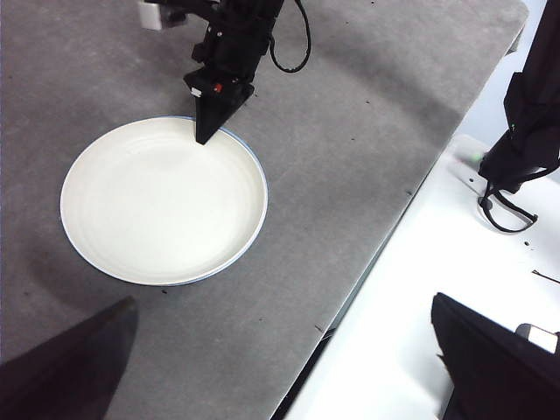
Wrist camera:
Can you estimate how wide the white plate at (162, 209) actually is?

Approximately 0.208m.

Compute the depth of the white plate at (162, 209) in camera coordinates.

Approximately 0.435m.

